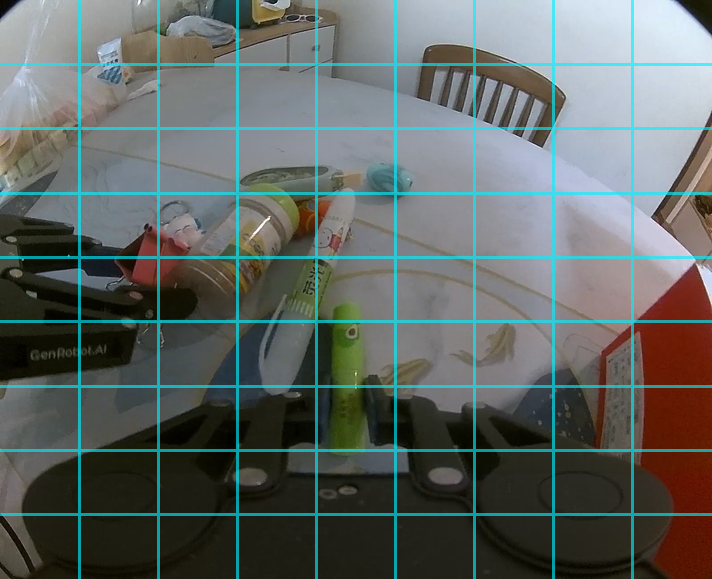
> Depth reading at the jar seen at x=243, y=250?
17.2 centimeters
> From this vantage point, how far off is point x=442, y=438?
7.2 centimeters
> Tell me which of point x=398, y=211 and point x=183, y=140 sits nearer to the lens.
point x=398, y=211
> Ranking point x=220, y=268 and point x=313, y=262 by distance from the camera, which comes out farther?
point x=313, y=262
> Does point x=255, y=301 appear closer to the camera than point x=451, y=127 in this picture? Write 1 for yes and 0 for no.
1
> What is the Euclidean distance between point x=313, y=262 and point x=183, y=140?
26.8 centimeters
